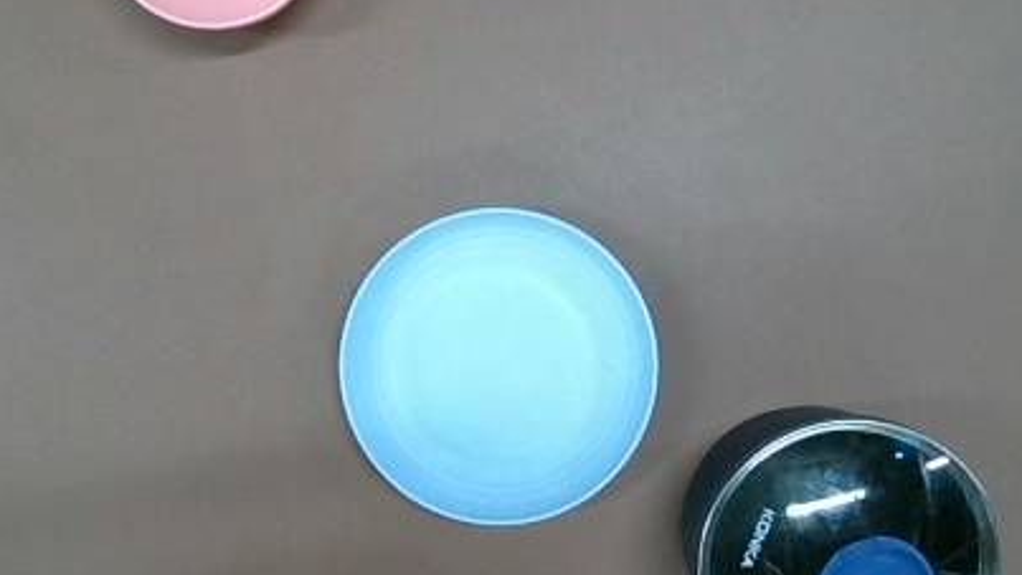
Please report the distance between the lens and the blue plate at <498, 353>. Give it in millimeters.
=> 635 millimeters
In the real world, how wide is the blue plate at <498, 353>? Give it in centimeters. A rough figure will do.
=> 20 centimeters
